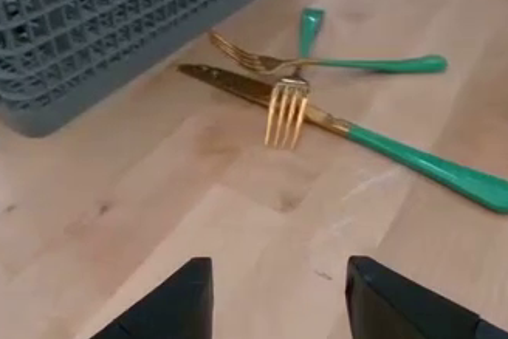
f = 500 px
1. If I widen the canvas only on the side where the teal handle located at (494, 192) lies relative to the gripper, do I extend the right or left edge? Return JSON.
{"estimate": "right"}
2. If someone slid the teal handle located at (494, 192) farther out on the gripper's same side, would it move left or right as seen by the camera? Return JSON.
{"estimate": "right"}
